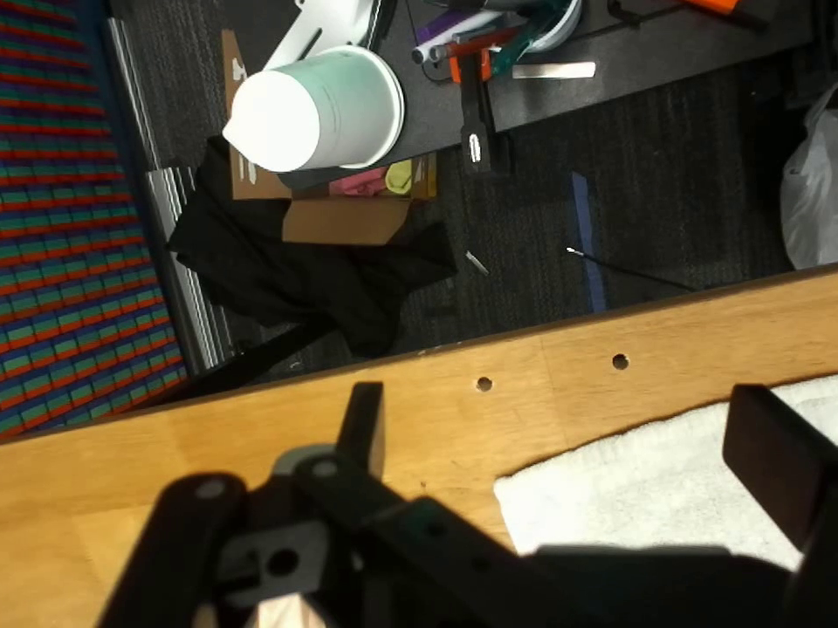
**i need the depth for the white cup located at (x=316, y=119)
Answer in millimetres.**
Roughly 390 millimetres from the viewpoint.

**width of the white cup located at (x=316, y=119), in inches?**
Somewhere near 2.8 inches.

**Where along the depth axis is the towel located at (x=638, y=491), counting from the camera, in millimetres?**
Its depth is about 378 millimetres.

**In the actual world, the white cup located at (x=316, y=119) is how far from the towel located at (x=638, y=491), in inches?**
11.6 inches or so.

